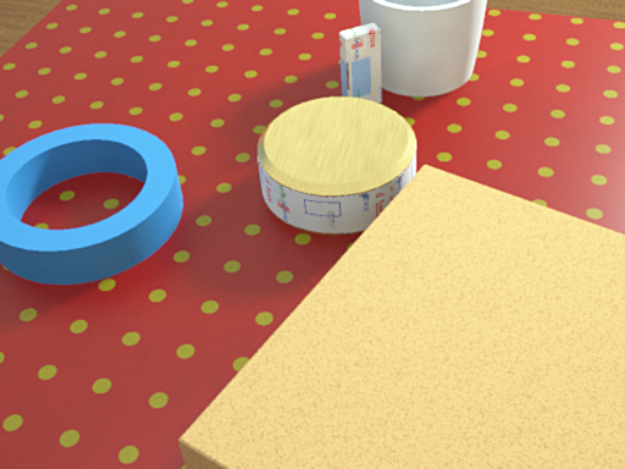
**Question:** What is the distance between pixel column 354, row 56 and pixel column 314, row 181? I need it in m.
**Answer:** 0.11

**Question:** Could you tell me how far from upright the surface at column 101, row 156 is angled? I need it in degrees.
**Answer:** 0

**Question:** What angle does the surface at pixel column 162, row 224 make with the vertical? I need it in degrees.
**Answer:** 0

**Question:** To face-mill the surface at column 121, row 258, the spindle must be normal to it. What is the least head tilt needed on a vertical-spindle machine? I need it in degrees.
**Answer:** 90

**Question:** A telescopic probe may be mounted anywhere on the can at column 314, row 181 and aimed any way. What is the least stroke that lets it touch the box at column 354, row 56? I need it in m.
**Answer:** 0.03

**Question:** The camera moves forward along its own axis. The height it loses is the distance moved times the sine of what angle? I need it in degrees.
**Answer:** 43

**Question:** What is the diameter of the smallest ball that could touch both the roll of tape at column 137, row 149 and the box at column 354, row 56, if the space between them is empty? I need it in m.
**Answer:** 0.12

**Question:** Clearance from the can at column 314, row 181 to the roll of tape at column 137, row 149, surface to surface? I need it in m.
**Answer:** 0.04

